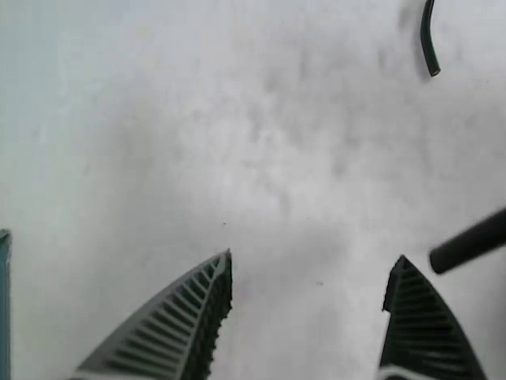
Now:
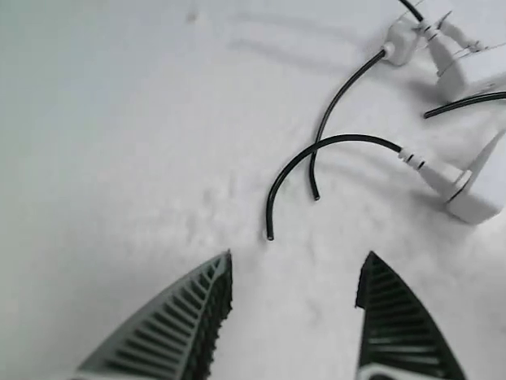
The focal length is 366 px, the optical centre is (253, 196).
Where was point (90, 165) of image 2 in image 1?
[116, 45]
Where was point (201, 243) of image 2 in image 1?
[266, 145]
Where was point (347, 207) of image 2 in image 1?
[481, 85]
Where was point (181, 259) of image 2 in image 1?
[243, 166]
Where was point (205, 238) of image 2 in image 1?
[271, 137]
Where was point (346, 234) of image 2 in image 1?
[477, 126]
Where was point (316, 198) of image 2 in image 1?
[433, 72]
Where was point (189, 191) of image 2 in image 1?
[245, 74]
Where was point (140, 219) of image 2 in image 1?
[186, 115]
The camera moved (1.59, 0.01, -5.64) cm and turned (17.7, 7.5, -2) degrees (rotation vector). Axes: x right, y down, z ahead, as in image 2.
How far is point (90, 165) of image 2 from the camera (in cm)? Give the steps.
Match in image 1: (116, 45)
Lens distortion: small
Corrected for the turn = (116, 45) rotated by (-17.7, -7.5, 2) degrees = (75, 156)
Shift in x = 75 - 90 = -15 px
Pixels from centre = 75 - 253 = -178 px
Depth = (focal length * move right - pixels from centre * move ahead) / shift = (366 * 1.59 - (-178) * (-5.64)) / (-15) = (581.94 - 1003.92) / (-15) = -421.98 / (-15) = 28.1 cm
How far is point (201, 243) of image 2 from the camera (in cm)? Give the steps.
Match in image 1: (266, 145)
Lens distortion: small
Corrected for the turn = (266, 145) rotated by (-17.7, -7.5, 2) degrees = (217, 259)
Shift in x = 217 - 201 = 16 px
Pixels from centre = 217 - 253 = -36 px
Depth = (focal length * move right - pixels from centre * move ahead) / shift = (366 * 1.59 - (-36) * (-5.64)) / 16 = (581.94 - 203.04) / 16 = 378.9 / 16 = 23.7 cm
